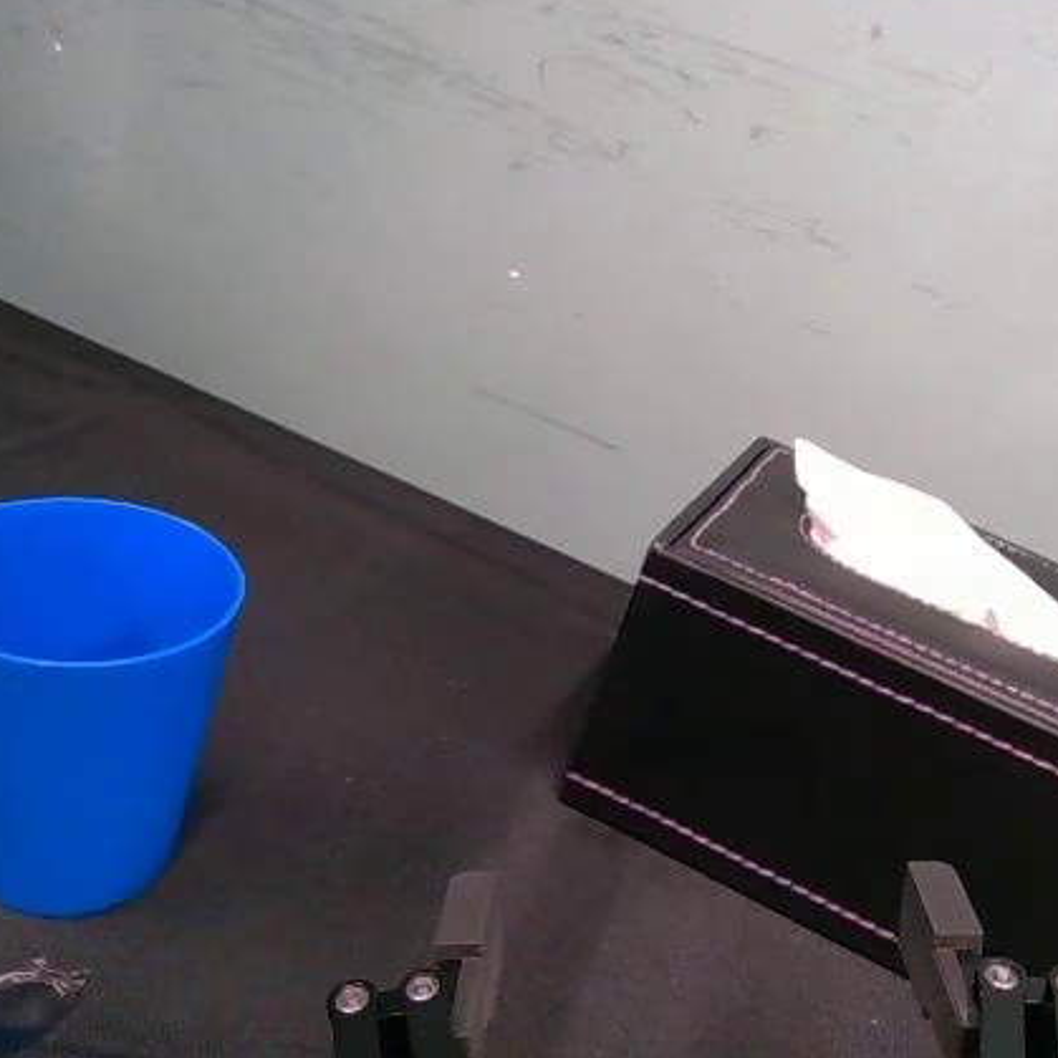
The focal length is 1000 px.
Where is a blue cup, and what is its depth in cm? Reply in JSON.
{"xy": [69, 619], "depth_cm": 24.1}
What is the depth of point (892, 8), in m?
0.547
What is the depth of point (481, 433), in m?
0.736
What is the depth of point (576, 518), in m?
0.735
